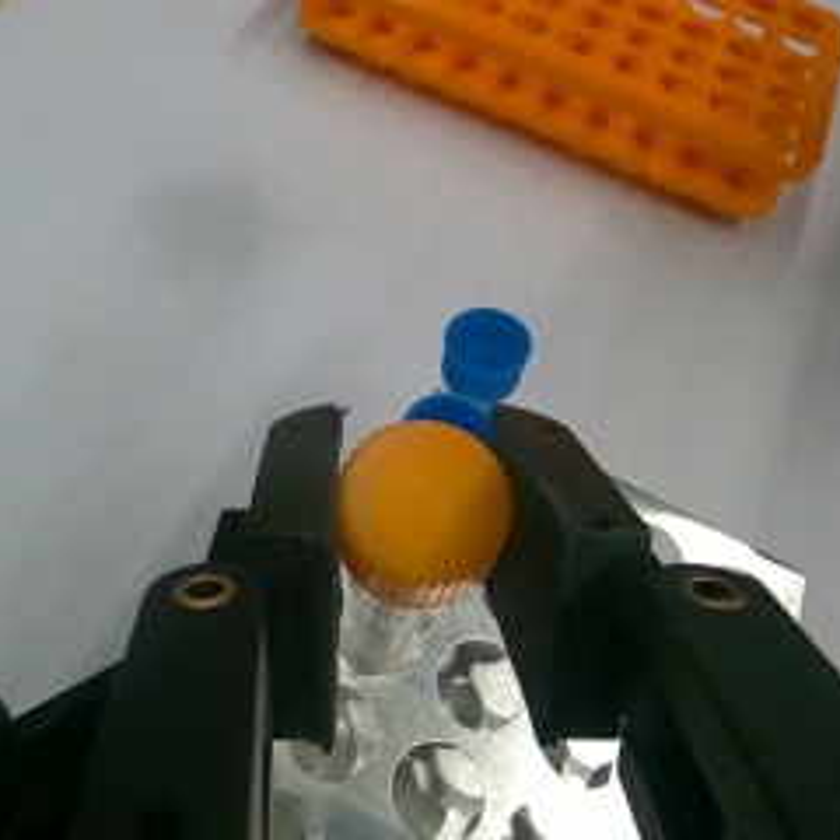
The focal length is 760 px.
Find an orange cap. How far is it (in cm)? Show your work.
Position in the image: (421, 484)
Edge pixels: (425, 421), (425, 607)
Apparent size = 607 - 421 = 186 px
Real size ≈ 2.2 cm
Depth = focal length × real size / apparent size = 760 × 2.2 / 186 = 9.0 cm
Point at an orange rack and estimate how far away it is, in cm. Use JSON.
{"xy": [680, 89], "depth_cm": 32.4}
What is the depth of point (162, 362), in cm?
27.6
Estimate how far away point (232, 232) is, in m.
0.310
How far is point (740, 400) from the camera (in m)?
0.300
